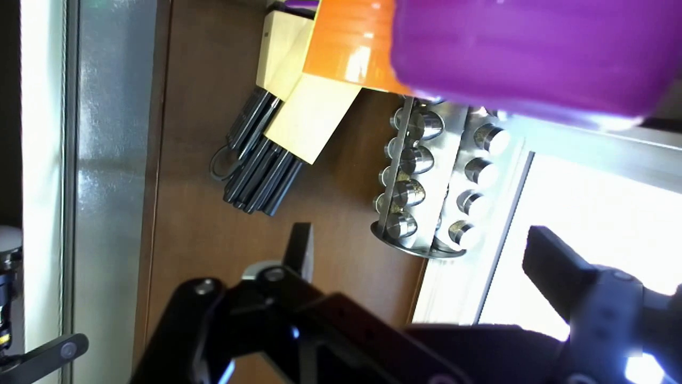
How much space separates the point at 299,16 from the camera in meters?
0.57

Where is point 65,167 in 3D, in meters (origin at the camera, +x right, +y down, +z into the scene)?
(-0.483, -0.047, 0.679)

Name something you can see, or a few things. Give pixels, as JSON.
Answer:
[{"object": "purple cup", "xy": [533, 53]}]

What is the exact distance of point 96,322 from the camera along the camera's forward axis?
77.8cm

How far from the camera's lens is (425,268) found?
89.9 centimetres

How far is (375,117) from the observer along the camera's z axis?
0.76 m

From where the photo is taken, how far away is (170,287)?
0.76 metres

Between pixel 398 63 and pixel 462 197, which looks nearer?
pixel 398 63

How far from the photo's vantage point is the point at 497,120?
2.056 ft

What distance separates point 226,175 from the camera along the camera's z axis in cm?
67.1

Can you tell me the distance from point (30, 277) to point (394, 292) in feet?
2.37

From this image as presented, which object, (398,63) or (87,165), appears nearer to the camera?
(398,63)

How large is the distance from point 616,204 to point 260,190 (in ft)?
1.84

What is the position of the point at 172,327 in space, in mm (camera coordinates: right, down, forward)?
(-40, 31, 92)

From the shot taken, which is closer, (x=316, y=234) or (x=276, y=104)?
(x=276, y=104)

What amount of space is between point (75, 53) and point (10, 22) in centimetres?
9.4

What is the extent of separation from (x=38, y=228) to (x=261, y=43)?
515mm

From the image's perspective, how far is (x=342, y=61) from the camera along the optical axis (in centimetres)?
18.1
